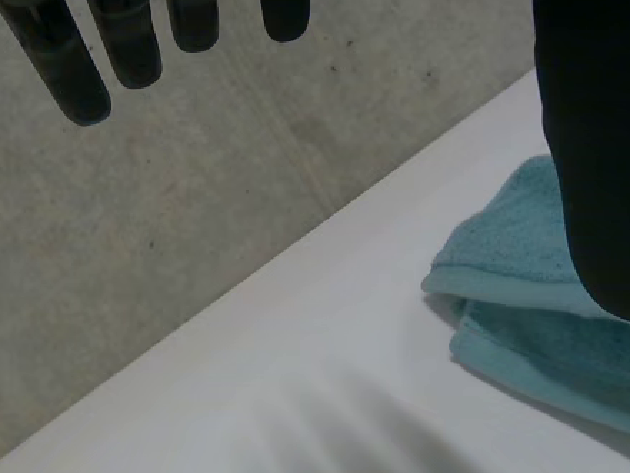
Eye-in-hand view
The surface at (375, 286) sits 0.492 m from the camera.
The surface at (22, 139) sits 0.597 m from the camera.
The picture puts the surface at (33, 382) at a depth of 0.625 m.
